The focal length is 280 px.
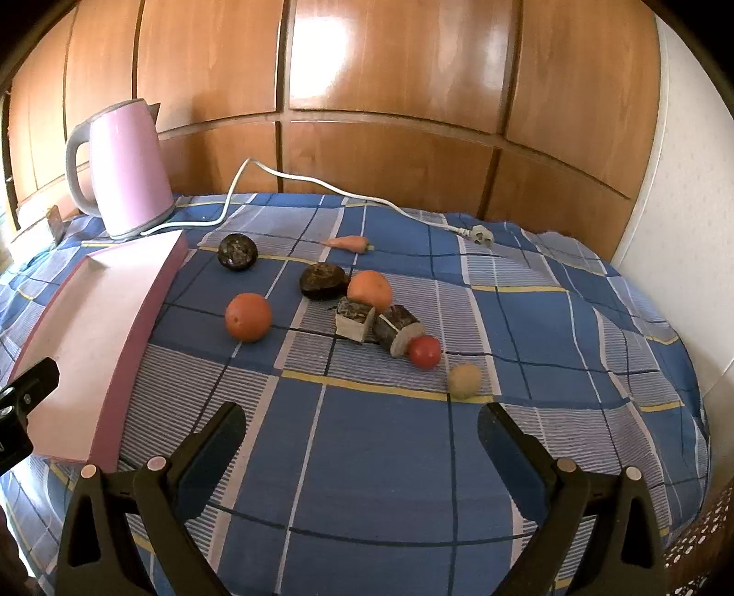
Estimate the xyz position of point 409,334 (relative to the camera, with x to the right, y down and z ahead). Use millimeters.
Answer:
(37, 11, 210)

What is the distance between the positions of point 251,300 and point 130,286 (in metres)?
0.193

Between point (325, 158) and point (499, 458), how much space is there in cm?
50.1

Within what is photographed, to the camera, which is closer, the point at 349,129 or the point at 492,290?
the point at 492,290

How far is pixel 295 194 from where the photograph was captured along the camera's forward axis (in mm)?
453

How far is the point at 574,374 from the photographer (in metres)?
0.221

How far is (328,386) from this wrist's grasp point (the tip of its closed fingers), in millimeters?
73

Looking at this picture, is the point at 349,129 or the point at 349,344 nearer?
the point at 349,344

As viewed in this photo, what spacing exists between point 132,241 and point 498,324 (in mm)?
462

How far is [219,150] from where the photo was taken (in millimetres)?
428

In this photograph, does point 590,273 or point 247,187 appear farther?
point 247,187

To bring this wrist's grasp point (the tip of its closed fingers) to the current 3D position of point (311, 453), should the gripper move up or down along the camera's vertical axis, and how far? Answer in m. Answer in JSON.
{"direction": "down", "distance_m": 0.045}

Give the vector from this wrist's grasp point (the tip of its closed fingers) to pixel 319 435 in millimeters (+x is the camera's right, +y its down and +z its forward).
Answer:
(-28, 37, 37)

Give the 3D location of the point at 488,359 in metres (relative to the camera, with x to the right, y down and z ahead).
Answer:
(0.111, 0.035, 0.228)

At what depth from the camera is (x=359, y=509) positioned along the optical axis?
132mm

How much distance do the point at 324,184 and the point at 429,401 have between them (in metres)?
0.378

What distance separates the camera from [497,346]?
0.790ft

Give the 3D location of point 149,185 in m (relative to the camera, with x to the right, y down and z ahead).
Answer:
(-0.347, -0.220, 0.326)

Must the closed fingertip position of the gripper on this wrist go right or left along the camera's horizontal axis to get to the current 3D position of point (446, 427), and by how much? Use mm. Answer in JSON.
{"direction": "right", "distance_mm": 58}

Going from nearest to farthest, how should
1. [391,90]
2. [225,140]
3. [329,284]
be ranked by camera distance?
[329,284]
[391,90]
[225,140]

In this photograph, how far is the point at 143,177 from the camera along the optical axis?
308 millimetres

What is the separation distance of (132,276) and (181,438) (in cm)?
24.1

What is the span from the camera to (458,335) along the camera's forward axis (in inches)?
9.77

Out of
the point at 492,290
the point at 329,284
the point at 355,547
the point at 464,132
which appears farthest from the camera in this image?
the point at 464,132

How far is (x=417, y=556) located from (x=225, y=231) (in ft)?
1.352

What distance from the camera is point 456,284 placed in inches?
12.18

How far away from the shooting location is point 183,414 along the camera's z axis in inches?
6.30
